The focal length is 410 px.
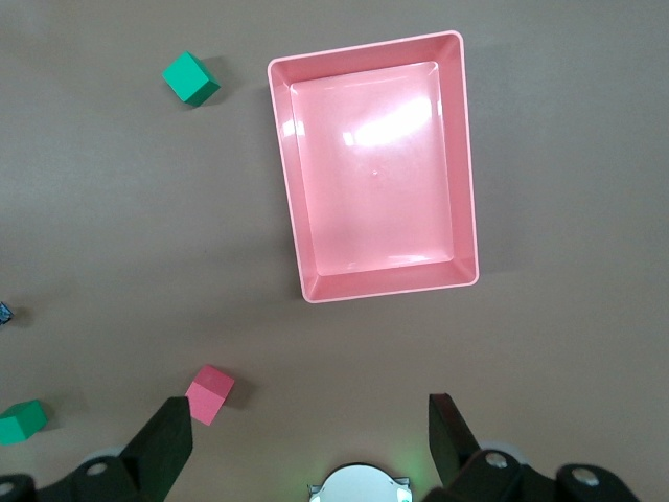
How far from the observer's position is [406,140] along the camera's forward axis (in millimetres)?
604

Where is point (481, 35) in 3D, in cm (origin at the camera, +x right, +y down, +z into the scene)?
(20.5, -30.8, 56.8)

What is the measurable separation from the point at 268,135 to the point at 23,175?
0.406 meters

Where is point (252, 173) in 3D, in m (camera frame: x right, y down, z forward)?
(-0.131, -0.123, 0.628)

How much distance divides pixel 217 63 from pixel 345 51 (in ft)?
0.691

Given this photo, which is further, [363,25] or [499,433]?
[499,433]

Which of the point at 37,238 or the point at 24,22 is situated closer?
the point at 24,22

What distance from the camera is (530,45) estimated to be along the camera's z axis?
56.7 centimetres

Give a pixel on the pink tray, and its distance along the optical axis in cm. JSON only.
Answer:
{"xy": [467, 166], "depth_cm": 51.8}

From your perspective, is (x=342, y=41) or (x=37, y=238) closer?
(x=342, y=41)

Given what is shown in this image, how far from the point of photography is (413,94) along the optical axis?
0.589 meters

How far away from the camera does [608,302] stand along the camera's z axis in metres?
0.643

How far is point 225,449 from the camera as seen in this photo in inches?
29.18

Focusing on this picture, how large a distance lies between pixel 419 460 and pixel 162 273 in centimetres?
55.9

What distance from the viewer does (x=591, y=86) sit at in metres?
0.574

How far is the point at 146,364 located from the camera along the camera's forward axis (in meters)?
0.711

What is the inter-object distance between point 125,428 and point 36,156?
1.636ft

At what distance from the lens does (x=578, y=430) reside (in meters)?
0.695
